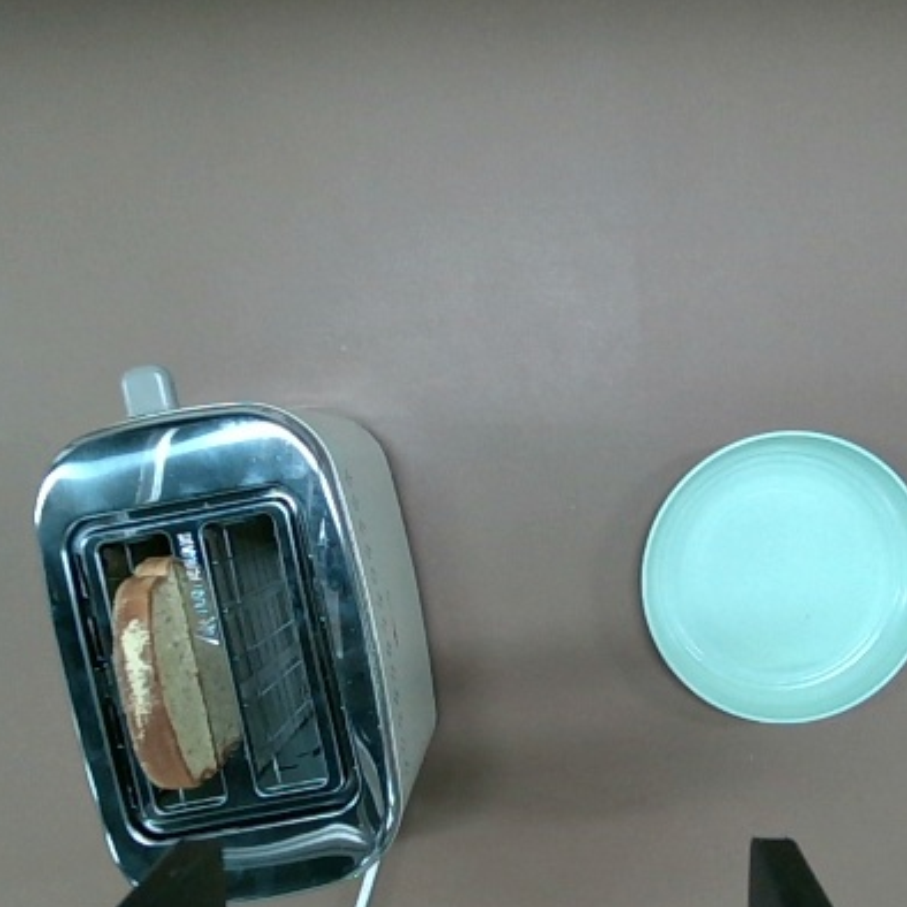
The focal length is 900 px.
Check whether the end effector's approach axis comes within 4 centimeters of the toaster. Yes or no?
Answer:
No.
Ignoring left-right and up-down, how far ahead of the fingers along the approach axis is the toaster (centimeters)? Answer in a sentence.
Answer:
Moving straight along its axis, the tool tip reaches the level of the toaster after 27.7 centimeters.
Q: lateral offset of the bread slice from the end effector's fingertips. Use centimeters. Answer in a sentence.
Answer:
Seen from the wrist camera, the bread slice is offset from the fingertips by 15.9 centimeters to the left.
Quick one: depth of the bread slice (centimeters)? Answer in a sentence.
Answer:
From the lens, the bread slice is about 40.4 centimeters away.
